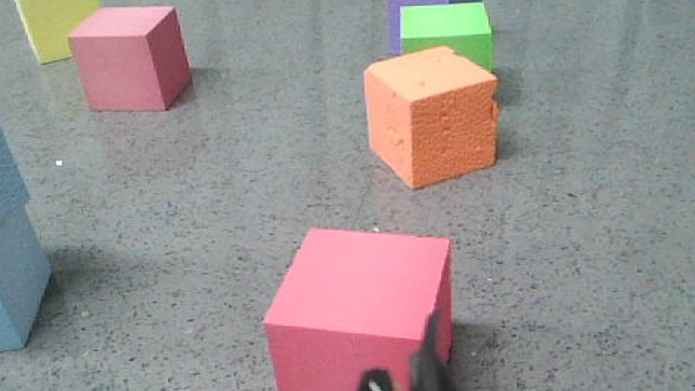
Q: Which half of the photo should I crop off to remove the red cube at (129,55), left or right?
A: Left.
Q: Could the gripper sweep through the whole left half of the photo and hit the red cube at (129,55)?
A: Yes.
